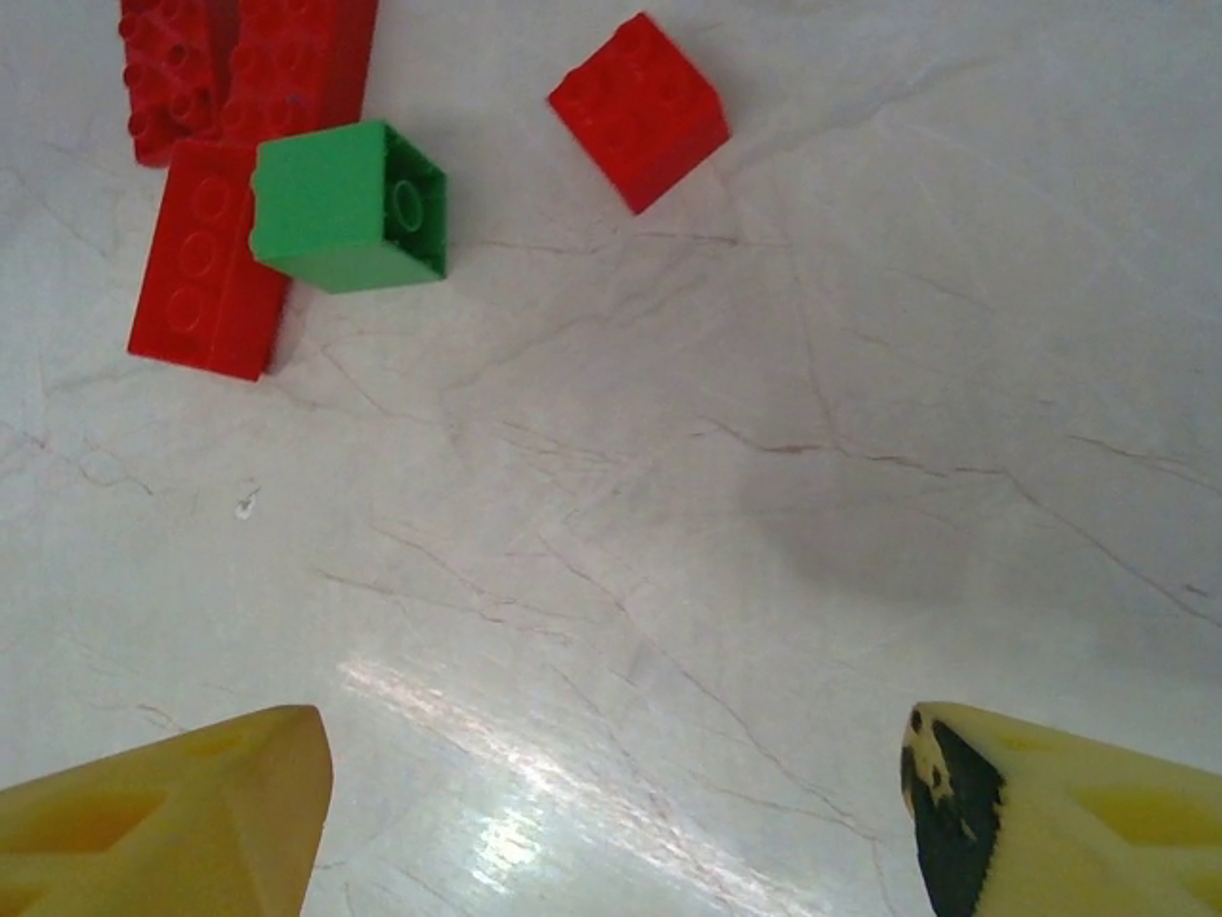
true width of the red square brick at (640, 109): 31 mm
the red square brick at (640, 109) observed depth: 176 mm
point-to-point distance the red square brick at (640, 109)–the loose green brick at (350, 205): 74 mm
